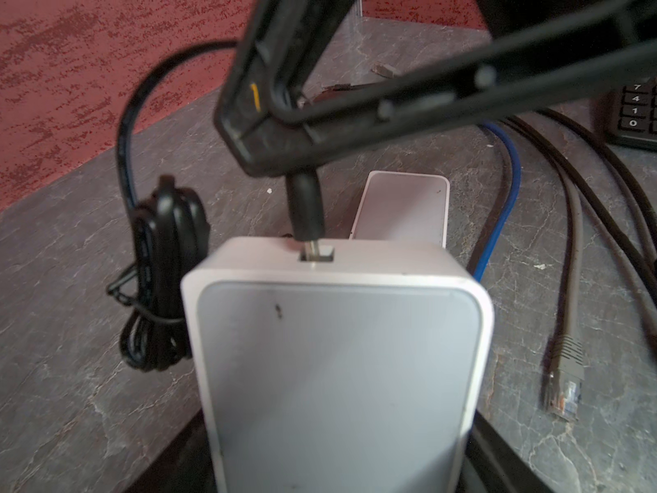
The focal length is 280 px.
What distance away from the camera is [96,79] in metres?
0.386

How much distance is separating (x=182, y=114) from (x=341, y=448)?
0.494 meters

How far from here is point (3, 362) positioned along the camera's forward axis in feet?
0.735

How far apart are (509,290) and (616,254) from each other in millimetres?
83

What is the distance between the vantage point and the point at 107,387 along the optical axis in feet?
0.649

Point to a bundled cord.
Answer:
[163, 273]

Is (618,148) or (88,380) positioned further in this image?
(618,148)

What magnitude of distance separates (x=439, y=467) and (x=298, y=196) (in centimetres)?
7.2

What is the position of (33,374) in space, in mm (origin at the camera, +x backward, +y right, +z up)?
(-214, -223, -90)

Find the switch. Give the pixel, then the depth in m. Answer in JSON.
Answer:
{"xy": [334, 362], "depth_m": 0.063}

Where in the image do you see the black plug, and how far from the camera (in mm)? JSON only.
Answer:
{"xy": [304, 204], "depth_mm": 62}

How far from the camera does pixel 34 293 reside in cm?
26.2

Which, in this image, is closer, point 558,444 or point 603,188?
point 558,444

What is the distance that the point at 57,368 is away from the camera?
0.699 ft

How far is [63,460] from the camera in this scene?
0.574ft

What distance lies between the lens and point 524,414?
0.494ft

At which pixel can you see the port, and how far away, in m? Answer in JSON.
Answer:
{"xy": [319, 255], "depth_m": 0.065}

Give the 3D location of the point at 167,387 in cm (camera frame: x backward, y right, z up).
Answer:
(-19.1, -10.9, -8.9)

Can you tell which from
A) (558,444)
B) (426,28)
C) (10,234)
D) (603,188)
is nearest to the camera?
(558,444)

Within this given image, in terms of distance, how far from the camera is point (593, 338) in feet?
0.546

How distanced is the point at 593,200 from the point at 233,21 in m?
0.562
